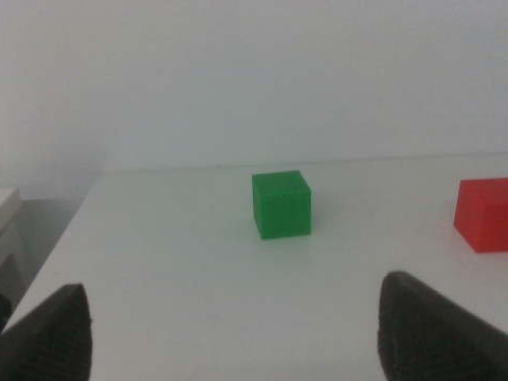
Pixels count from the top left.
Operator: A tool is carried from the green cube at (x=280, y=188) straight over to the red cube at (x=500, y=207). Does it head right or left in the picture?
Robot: right
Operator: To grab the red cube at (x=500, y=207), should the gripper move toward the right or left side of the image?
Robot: right
